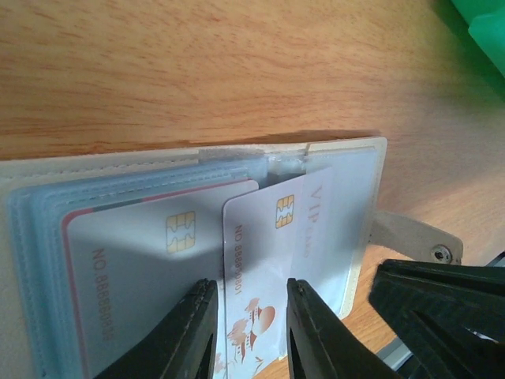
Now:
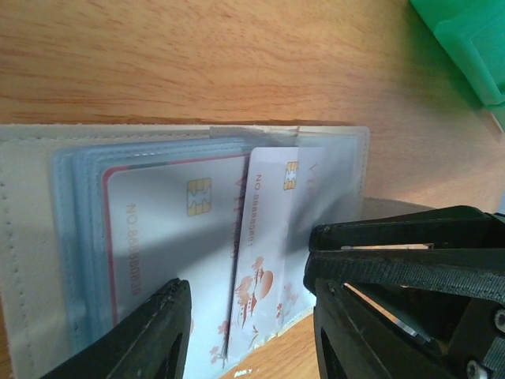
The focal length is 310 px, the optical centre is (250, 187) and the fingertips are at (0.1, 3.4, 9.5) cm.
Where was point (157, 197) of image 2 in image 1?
[129, 239]
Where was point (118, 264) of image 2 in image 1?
[86, 312]
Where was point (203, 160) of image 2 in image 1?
[184, 193]
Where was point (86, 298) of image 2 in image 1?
[53, 344]
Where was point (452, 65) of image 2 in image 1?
[488, 62]
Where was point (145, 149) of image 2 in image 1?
[117, 185]
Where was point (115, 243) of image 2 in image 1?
[81, 291]
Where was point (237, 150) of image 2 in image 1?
[227, 177]
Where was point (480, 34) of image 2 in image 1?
out of view
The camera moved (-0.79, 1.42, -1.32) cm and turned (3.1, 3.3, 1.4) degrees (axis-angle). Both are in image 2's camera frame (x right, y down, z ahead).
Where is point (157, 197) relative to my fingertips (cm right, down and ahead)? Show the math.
Match in image 1: (129, 239)
Lens distortion: small
With the camera's turn undone = (129, 239) rotated by (-3.1, -3.3, -1.4) degrees = (108, 261)
Parallax in y = 261 - 197 = 64 px
Pixels from centre = 261 - 187 = 74 px
Depth = (focal length · move down - pixels from centre · move ahead) / parallax = (310 · 1.42 - 74 · (-1.32)) / 64 = (440.2 - (-97.68)) / 64 = 537.88 / 64 = 8.4 cm
Right of the camera = (x - centre x) · depth / focal length = (157 - 250) · 8.4 / 310 = -2.5 cm
Down from the camera = (y - centre y) · depth / focal length = (197 - 187) · 8.4 / 310 = 0.3 cm
From the fingertips = (right, down, depth) - fingertips = (-2.5, 0.3, 8.4) - (0.1, 3.4, 9.5) = (-2.6, -3.1, -1.1) cm
Would the fingertips close on that exact spot? no
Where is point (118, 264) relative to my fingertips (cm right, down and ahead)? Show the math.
Match in image 1: (86, 312)
Lens distortion: small
With the camera's turn undone = (86, 312) rotated by (-3.1, -3.3, -1.4) degrees = (61, 341)
Parallax in y = 341 - 264 = 77 px
Pixels from centre = 341 - 187 = 154 px
Depth = (focal length · move down - pixels from centre · move ahead) / parallax = (310 · 1.42 - 154 · (-1.32)) / 77 = (440.2 - (-203.28)) / 77 = 643.48 / 77 = 8.4 cm
Right of the camera = (x - centre x) · depth / focal length = (118 - 250) · 8.4 / 310 = -3.6 cm
Down from the camera = (y - centre y) · depth / focal length = (264 - 187) · 8.4 / 310 = 2.1 cm
From the fingertips = (right, down, depth) - fingertips = (-3.6, 2.1, 8.4) - (0.1, 3.4, 9.5) = (-3.7, -1.3, -1.1) cm
Would the fingertips close on that exact spot? maybe
